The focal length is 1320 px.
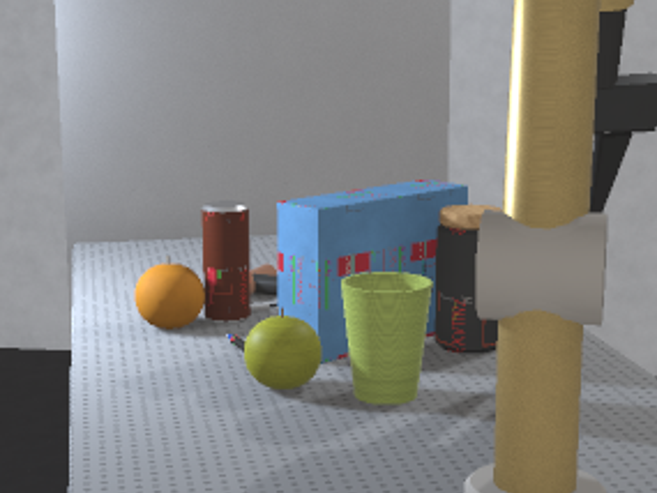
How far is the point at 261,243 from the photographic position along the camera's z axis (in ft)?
6.381

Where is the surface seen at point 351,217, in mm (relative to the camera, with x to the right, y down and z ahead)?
(23, -29, 1334)

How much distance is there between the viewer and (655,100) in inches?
48.75

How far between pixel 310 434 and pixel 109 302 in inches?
20.85

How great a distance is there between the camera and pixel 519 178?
0.887 metres

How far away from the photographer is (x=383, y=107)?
199.6 centimetres

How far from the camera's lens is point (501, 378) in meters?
0.908

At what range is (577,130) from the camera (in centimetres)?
88.3

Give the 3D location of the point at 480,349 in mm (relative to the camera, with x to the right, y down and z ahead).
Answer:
(155, 105, 1367)

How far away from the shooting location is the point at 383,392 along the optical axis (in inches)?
47.49

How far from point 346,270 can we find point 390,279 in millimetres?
96

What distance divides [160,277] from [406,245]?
0.272 metres

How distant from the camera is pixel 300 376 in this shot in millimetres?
1230

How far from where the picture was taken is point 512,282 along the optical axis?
87.1cm

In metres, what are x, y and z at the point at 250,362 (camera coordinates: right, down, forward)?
(-0.073, 0.109, 1.235)
